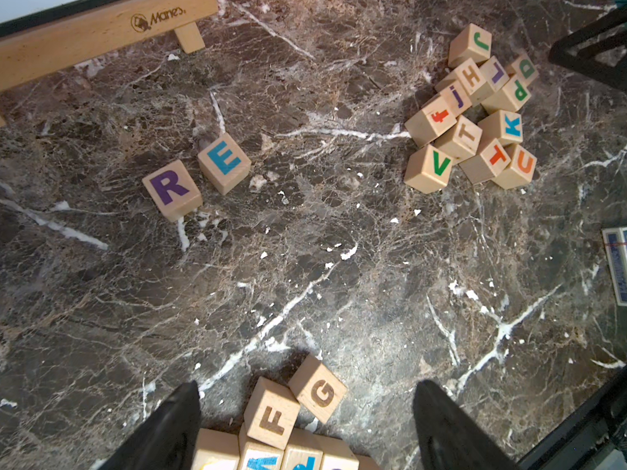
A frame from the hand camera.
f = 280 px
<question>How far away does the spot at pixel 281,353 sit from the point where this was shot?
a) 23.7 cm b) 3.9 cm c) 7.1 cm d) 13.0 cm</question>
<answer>a) 23.7 cm</answer>
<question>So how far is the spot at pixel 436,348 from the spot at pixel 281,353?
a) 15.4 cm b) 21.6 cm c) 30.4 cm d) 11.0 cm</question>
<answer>a) 15.4 cm</answer>
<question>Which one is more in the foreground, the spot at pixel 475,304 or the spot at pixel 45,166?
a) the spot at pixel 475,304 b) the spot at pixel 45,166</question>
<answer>b) the spot at pixel 45,166</answer>
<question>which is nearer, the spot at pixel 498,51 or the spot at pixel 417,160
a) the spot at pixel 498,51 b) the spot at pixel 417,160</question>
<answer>b) the spot at pixel 417,160</answer>
